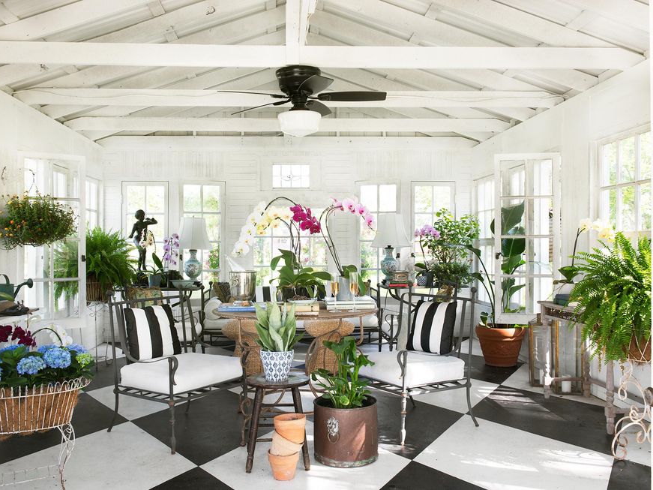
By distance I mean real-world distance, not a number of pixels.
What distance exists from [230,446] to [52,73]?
3.90m

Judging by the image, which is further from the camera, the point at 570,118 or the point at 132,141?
the point at 132,141

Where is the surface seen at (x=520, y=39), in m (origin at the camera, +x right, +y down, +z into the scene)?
(1.71, -1.81, 4.87)

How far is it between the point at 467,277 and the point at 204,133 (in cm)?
439

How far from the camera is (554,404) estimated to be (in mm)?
4652

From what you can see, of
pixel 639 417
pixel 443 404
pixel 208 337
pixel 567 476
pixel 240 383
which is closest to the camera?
pixel 639 417

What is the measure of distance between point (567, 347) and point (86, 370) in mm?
4322

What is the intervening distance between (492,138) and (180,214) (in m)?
4.57

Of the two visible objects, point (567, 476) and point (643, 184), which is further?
point (643, 184)

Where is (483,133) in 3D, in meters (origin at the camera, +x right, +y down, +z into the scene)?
(2.19, -1.54, 7.68)

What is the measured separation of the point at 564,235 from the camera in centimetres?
550

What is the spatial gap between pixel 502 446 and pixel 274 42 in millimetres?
4814

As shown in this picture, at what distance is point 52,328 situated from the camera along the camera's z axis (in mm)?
4289

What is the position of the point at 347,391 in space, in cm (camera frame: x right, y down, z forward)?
(13, 88, 331)

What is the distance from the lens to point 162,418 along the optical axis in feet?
14.0

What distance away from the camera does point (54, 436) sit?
3.87m

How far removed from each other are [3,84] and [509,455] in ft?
16.7

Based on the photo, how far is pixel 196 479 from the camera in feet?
10.2

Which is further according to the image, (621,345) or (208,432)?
(208,432)

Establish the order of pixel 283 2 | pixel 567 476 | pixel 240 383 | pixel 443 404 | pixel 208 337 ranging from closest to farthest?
pixel 567 476 < pixel 240 383 < pixel 443 404 < pixel 283 2 < pixel 208 337

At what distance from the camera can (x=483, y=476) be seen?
319cm

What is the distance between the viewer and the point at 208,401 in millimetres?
4733

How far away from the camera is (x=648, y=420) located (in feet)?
12.4
